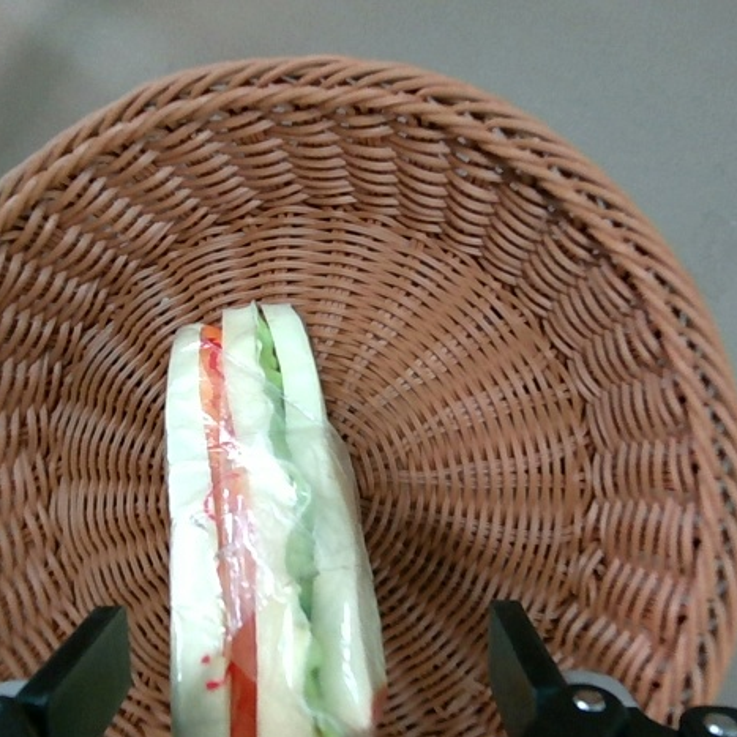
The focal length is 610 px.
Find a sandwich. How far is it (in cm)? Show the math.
Pixel: (261, 554)
Edges: (171, 533), (361, 529)
Size in the image = sqrt((361 - 171)**2 + (533 - 529)**2) = 190 px
Physical size ~ 5.2 cm
Distance from the camera = focal length * physical size / size in the image = 610 * 5.2 / 190 = 16.7 cm
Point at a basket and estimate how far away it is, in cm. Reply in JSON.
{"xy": [520, 333], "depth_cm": 23.3}
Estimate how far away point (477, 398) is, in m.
0.232
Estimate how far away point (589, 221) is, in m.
0.185
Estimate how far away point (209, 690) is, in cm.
13.9
